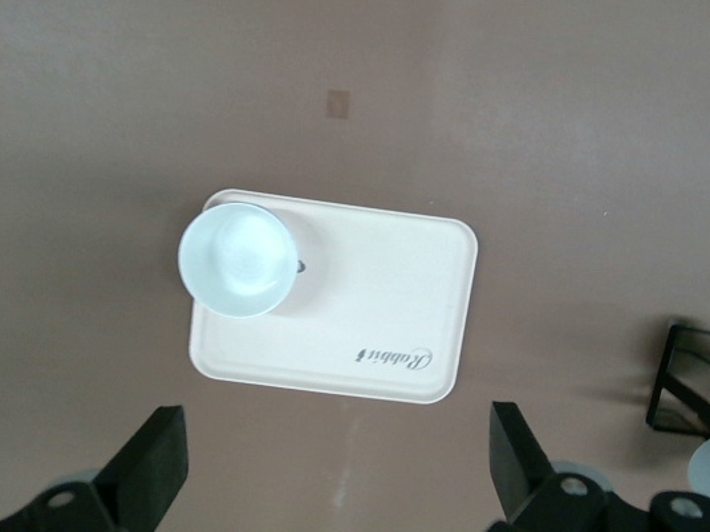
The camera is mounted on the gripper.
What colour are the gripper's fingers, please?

The gripper's fingers are black.

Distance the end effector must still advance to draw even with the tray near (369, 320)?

42.1 centimeters

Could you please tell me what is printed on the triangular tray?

The tray is rectangular; it says "Rabbit".

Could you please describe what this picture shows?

A round bowl-like container rests on one end of a rectangular tray on a plain brownish surface, with dark gripper parts at the bottom and a black-framed object at the right edge.

